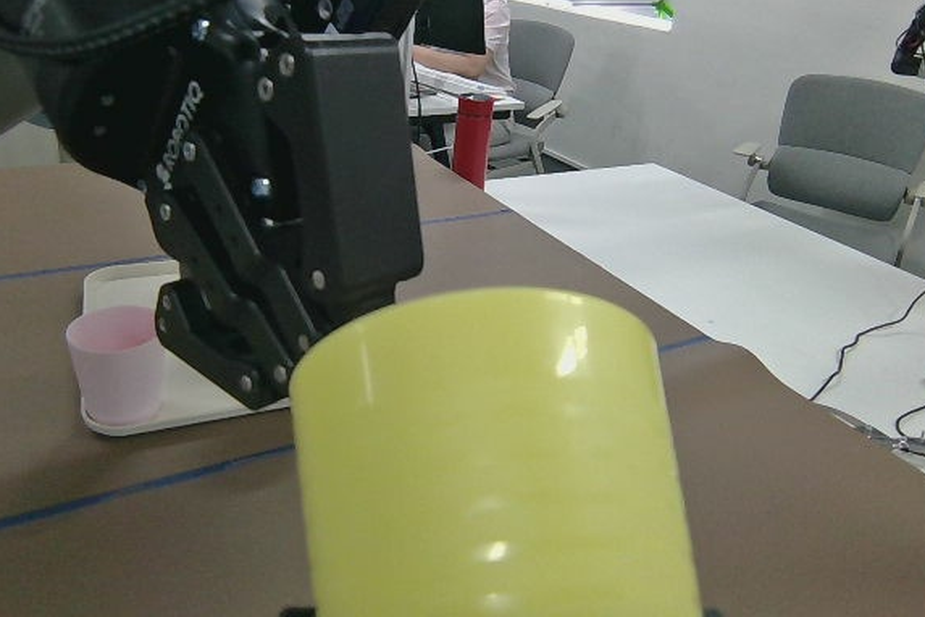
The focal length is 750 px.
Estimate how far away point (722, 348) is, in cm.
81.6
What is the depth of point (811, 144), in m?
2.493
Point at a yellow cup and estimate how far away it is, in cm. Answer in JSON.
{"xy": [488, 462], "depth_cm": 12.4}
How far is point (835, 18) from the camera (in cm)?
256.3
